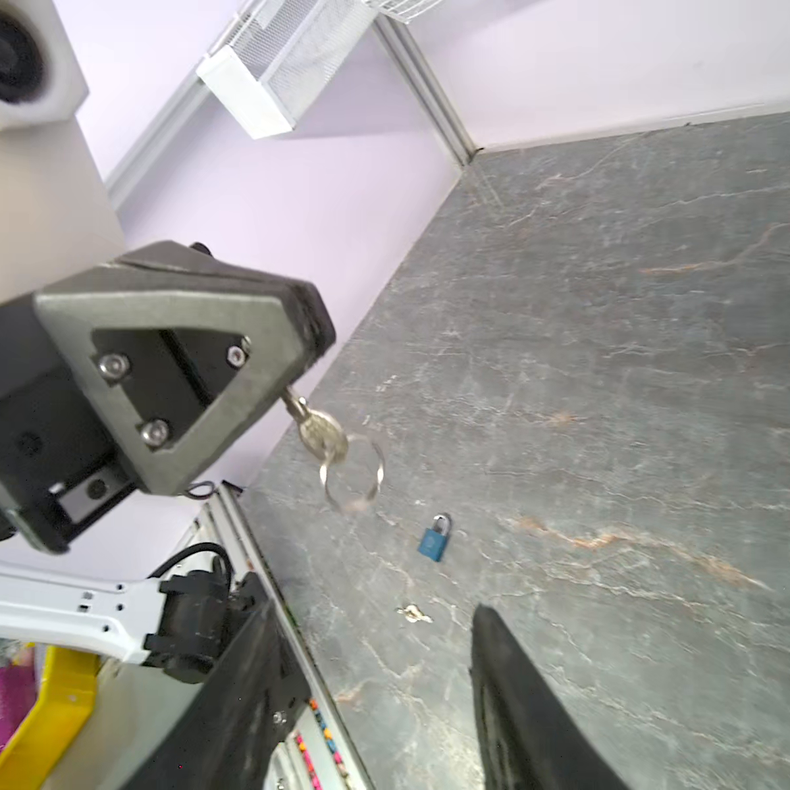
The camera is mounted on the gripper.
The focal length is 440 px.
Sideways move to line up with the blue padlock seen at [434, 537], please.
The off-center distance of the blue padlock seen at [434, 537] from the gripper centerline is 6.5cm to the right.
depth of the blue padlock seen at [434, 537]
The blue padlock seen at [434, 537] appears at a camera distance of 44.7cm.
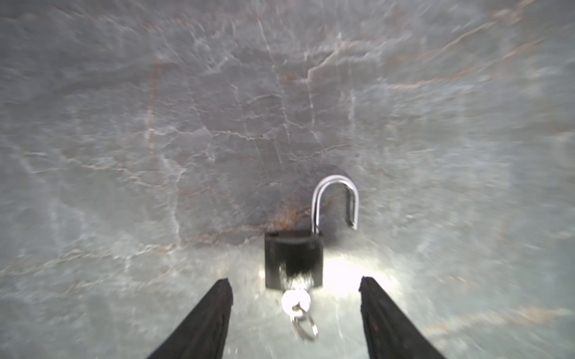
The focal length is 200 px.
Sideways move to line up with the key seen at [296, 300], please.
The off-center distance of the key seen at [296, 300] from the gripper centerline is 0.4cm to the right.
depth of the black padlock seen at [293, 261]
The black padlock seen at [293, 261] appears at a camera distance of 10.7cm.
